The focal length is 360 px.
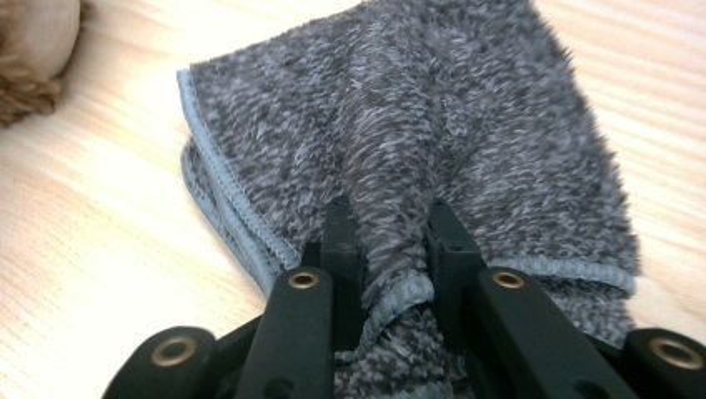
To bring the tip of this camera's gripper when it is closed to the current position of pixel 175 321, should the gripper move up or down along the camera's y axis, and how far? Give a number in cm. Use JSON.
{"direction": "down", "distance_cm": 2.9}

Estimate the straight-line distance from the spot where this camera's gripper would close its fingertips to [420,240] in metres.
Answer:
0.027

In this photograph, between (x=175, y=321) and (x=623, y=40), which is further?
(x=623, y=40)

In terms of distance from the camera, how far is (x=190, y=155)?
0.119 m

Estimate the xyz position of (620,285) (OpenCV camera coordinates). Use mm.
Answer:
(70, 22, 93)

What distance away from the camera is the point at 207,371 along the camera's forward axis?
55mm

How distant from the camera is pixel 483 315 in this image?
6.6cm

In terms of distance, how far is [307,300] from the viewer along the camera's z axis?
0.064 meters

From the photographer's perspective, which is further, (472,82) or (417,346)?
(472,82)

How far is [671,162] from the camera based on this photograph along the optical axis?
134 millimetres

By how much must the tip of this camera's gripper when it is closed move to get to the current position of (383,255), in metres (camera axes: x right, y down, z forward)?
(-0.002, 0.004, -0.029)

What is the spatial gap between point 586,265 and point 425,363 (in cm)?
5.2

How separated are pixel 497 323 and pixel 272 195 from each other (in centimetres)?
6.5

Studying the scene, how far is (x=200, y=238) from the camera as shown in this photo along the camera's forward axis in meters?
0.121

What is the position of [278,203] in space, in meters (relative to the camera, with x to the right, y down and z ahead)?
(-0.020, 0.001, 0.099)

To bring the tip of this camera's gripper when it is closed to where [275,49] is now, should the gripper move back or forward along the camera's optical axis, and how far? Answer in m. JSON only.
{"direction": "forward", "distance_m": 0.026}

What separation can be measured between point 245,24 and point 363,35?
0.207 ft

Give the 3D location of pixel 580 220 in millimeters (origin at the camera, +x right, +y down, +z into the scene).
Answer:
(64, 6, 101)

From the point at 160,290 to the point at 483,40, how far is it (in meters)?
0.154

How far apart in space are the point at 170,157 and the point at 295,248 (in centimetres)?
7.2

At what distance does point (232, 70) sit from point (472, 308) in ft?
0.374

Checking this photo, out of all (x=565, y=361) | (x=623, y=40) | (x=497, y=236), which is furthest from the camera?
(x=623, y=40)

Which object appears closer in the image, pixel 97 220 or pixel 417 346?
pixel 417 346

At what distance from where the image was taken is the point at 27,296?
4.46 inches

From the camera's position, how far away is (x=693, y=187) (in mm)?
130

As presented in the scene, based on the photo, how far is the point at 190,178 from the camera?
4.62 inches

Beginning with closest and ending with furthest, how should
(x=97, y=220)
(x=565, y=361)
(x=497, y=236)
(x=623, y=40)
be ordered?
(x=565, y=361)
(x=497, y=236)
(x=97, y=220)
(x=623, y=40)
